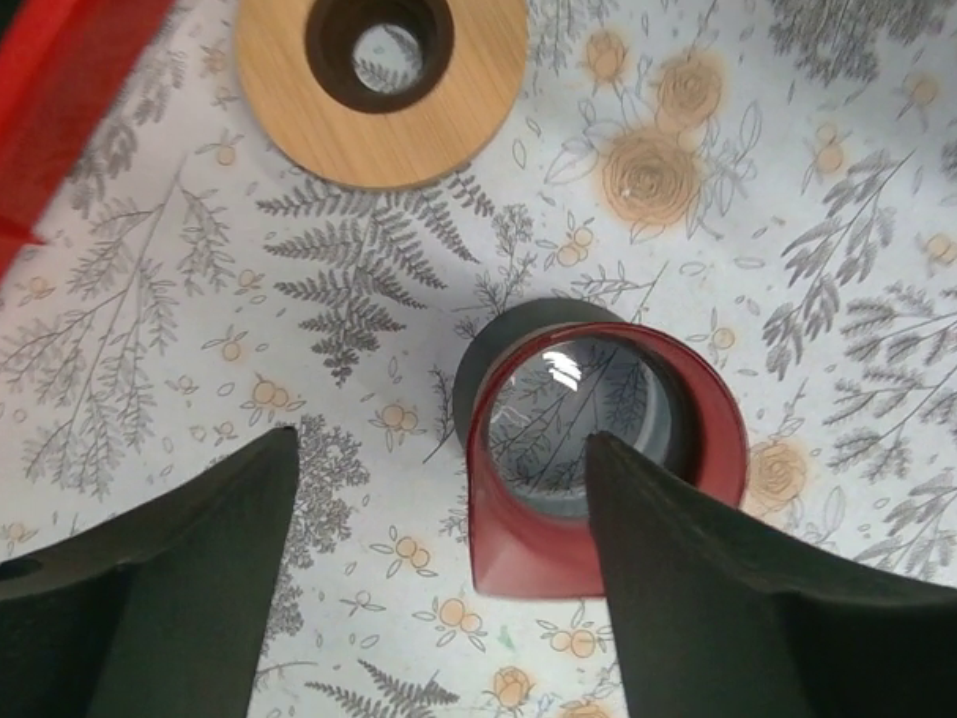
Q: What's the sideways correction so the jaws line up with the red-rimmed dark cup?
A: Right: 53 millimeters
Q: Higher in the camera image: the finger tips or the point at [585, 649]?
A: The finger tips
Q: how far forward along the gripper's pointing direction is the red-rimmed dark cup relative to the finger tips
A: ~106 millimeters
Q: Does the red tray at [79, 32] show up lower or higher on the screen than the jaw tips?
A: Higher
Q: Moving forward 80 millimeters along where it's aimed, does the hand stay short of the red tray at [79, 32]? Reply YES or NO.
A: YES
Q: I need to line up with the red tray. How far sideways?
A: Left: 130 millimeters
